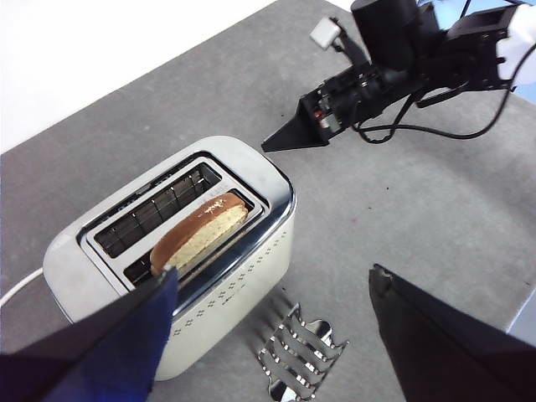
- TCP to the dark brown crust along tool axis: 0.181 meters
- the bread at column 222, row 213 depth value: 0.345 meters
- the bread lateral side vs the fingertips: left
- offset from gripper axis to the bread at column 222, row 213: 0.047 meters left / 0.059 meters down
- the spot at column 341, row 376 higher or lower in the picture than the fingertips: lower
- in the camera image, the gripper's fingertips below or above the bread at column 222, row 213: below
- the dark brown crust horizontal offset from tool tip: 0.080 meters left
